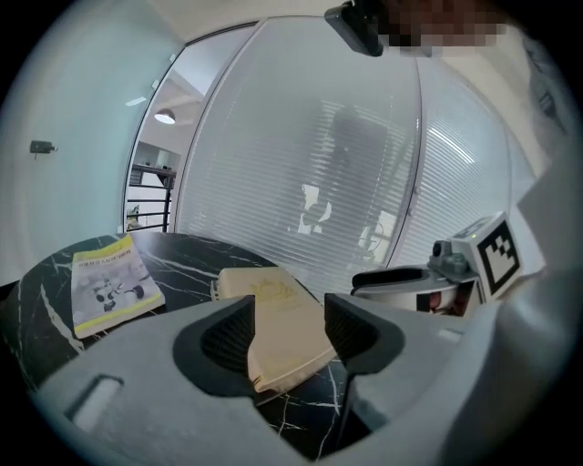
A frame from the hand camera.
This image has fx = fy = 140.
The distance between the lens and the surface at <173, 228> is 25.5 in.
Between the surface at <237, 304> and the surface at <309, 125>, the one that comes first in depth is the surface at <237, 304>.
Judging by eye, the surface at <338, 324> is 2.8 in from the camera.
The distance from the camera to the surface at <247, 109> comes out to 20.2 in.
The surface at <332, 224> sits 21.5 in from the camera.
